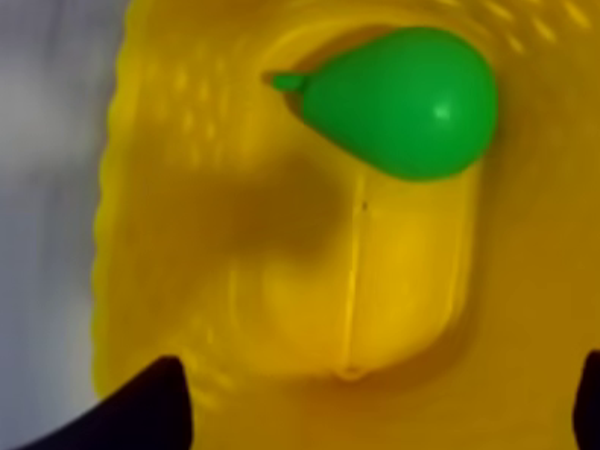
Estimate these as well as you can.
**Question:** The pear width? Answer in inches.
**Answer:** 2.9 inches

